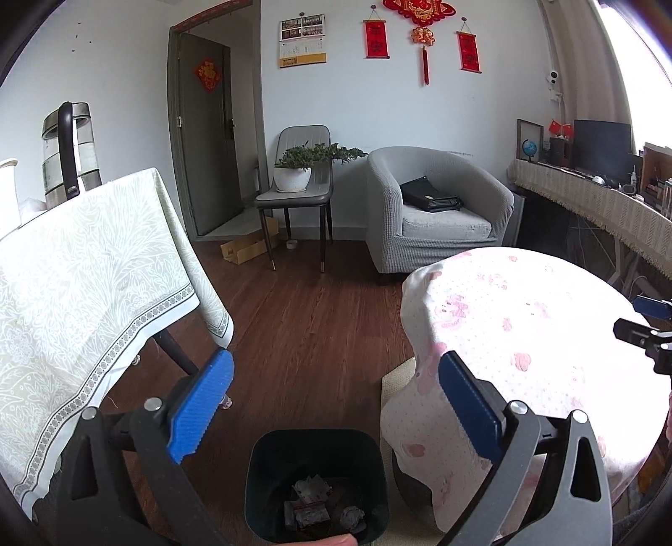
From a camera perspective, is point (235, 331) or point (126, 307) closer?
point (126, 307)

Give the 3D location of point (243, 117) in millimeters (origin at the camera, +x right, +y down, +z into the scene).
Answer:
(-958, -1712, 2236)

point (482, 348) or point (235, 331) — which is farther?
point (235, 331)

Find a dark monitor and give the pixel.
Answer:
[603, 142]

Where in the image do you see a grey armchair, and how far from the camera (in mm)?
(437, 209), 1206 mm

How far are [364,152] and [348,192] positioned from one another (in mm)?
293

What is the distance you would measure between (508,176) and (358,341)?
1541 mm

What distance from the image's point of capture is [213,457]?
1.833 feet

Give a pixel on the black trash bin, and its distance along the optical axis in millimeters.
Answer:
[315, 487], 482 millimeters

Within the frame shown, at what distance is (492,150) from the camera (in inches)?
53.39

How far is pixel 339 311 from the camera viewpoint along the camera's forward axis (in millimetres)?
1153

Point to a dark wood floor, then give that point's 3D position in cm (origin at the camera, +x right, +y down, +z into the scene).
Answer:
(303, 318), at (-13.5, 17.7, 111.5)

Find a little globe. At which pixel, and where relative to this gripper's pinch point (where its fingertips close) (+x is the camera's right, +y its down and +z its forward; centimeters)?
(529, 148), offset (132.0, -91.2, 106.9)

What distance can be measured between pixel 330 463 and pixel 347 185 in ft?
5.12

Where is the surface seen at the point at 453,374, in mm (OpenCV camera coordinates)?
(48, 38, 90)

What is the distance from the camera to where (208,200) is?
2211 mm

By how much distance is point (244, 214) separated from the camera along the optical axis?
8.665 ft

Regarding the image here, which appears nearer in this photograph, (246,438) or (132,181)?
(132,181)

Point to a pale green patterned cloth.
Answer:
(84,286)

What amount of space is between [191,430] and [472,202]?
1.48 meters

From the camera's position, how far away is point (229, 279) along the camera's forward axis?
4.742ft

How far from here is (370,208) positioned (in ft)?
4.11

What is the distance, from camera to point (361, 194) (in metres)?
1.66
